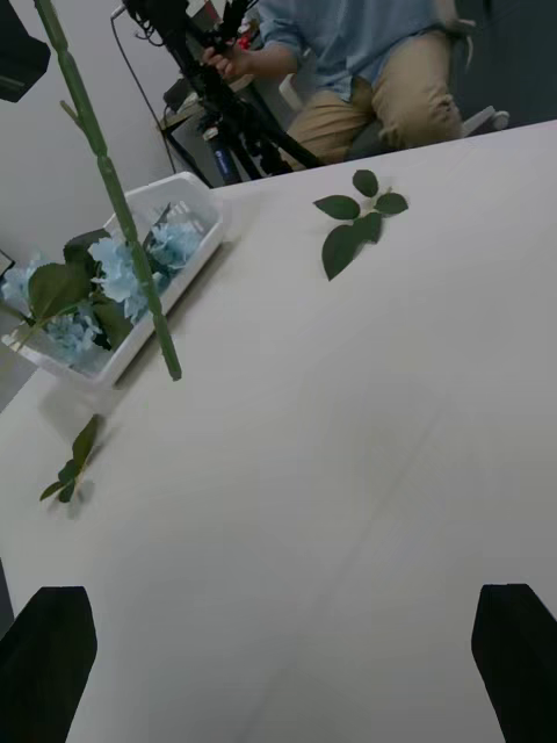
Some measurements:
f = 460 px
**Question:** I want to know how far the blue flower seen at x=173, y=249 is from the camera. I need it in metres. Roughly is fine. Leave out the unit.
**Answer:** 0.70

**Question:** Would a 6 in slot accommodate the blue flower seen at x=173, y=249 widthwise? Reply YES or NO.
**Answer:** YES

